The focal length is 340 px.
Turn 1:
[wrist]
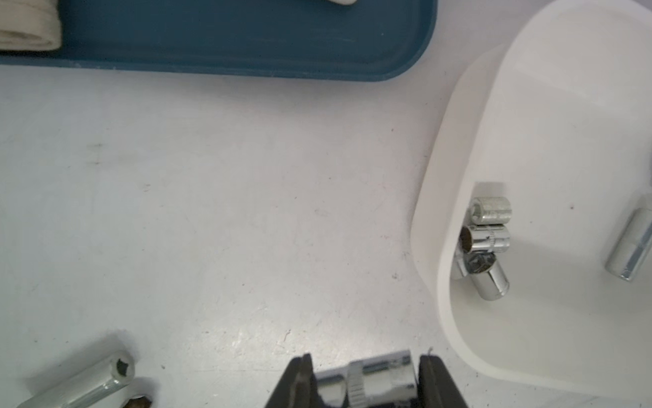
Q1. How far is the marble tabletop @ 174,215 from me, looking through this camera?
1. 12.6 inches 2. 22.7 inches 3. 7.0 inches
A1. 3.

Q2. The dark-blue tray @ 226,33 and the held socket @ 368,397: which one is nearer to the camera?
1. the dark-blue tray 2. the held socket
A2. 2.

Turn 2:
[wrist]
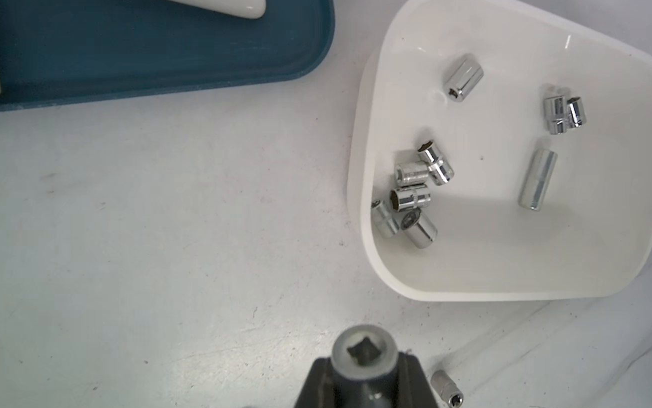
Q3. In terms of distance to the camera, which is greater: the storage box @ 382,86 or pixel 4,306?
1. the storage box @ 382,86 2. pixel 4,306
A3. 2.

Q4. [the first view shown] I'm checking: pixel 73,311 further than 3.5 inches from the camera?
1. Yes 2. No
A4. 1.

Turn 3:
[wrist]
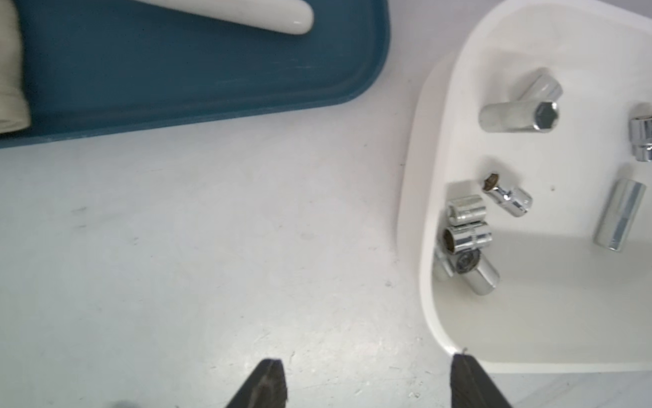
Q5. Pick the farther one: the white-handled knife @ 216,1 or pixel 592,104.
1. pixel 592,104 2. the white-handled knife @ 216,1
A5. 1.

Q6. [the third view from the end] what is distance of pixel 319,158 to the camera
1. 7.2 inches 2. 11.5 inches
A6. 1.

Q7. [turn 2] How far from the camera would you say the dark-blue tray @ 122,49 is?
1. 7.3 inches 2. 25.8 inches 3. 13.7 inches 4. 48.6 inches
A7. 1.

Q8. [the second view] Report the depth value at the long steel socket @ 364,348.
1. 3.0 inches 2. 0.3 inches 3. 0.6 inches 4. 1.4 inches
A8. 1.

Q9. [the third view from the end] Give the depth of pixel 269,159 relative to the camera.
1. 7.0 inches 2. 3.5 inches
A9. 1.

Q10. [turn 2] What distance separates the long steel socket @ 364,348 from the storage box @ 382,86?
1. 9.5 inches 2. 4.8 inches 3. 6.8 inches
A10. 2.

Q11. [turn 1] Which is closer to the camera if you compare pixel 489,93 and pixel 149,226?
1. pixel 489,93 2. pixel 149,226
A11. 1.

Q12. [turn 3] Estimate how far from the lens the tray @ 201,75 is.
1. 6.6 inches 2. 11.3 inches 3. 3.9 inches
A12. 1.

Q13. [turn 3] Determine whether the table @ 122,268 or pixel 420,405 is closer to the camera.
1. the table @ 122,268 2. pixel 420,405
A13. 1.

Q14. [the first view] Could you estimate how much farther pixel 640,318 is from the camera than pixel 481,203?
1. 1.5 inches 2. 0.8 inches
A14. 1.

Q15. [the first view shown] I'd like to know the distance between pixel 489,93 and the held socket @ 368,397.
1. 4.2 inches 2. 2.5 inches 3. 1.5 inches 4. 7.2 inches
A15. 1.

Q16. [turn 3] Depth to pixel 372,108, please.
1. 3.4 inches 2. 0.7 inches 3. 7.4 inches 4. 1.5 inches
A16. 3.

